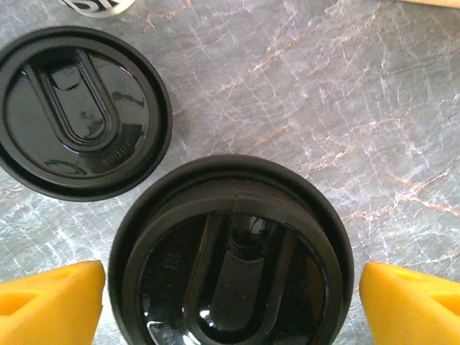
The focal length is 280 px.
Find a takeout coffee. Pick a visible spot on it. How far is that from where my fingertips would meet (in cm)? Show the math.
Where the fingertips would meet: at (234, 275), depth: about 9.3 cm
Takeout coffee: at (233, 269), depth: about 8.8 cm
Forward = object depth - fingertip depth = 8.8 - 9.3 = -0.5 cm
Right of the fingertips: about 0.0 cm
Down from the fingertips: about -0.4 cm
Total distance = sqrt(forward^2 + right^2 + down^2) = sqrt((-0.5)^2 + 0.0^2 + (-0.4)^2) = 0.6 cm
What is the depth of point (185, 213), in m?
0.08
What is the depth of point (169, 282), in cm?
8.9
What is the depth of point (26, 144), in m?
0.12
